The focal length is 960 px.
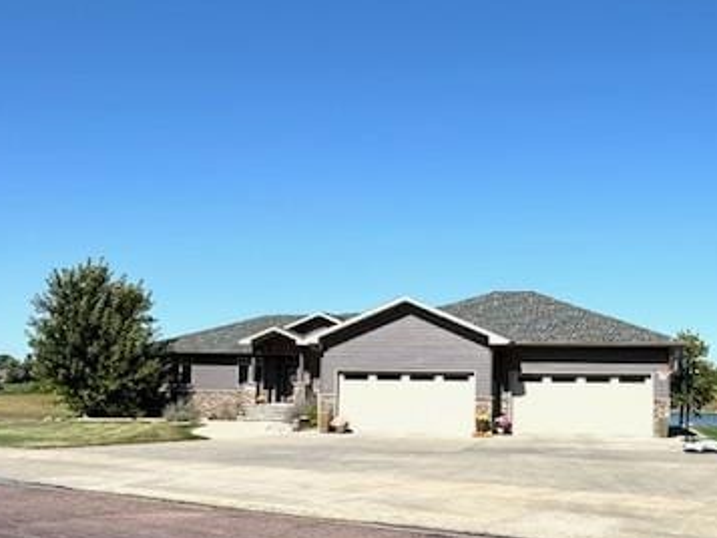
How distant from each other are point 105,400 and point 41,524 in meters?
29.5

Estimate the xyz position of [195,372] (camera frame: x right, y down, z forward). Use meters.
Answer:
(-7.49, 4.82, 45.10)

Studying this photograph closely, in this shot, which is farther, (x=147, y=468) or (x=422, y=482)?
(x=147, y=468)

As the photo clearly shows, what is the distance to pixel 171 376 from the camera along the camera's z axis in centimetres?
4526

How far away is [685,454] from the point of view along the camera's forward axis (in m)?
25.8

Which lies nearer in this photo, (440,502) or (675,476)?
(440,502)

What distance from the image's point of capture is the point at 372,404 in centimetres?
3662

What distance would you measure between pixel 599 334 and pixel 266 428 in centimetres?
1301

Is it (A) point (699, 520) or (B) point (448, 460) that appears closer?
(A) point (699, 520)

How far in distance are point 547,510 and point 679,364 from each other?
1319 inches

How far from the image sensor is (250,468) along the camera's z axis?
20.7 metres

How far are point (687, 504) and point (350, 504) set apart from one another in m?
5.11

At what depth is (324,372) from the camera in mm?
37266

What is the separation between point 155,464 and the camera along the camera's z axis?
21.8m

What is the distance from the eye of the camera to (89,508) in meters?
15.0

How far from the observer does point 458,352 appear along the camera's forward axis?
3579cm

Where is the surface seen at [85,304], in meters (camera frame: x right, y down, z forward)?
(-11.57, 1.54, 41.89)

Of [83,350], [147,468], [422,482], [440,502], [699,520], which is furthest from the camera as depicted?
[83,350]

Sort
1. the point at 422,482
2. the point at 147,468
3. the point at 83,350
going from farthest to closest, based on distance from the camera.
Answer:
the point at 83,350 > the point at 147,468 > the point at 422,482

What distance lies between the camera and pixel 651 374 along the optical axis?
34.6m

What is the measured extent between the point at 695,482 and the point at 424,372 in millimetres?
18774

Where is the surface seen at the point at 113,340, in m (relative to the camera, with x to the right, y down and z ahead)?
(-10.49, 3.11, 42.21)

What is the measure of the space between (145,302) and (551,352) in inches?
736
